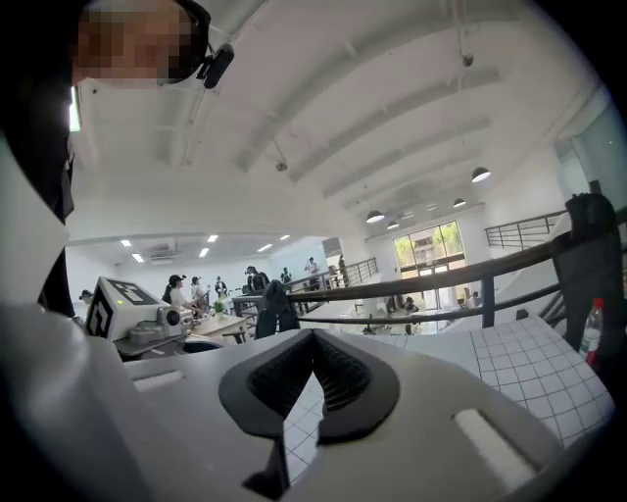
Quick one: depth of the spot at pixel (211,150)?
a: 1.93 m b: 3.06 m c: 1.22 m d: 0.77 m
a
Quick one: depth of the spot at pixel (243,153)?
a: 9.75 m b: 4.75 m c: 2.31 m
c
Quick one: depth of the spot at pixel (285,326)?
a: 1.43 m b: 2.11 m c: 0.97 m
c
Quick one: depth of the spot at pixel (250,167)?
a: 5.15 m b: 21.08 m c: 2.54 m d: 10.42 m
c
Quick one: depth of the spot at pixel (354,122)?
a: 0.54 m b: 4.32 m c: 1.09 m d: 2.17 m
d
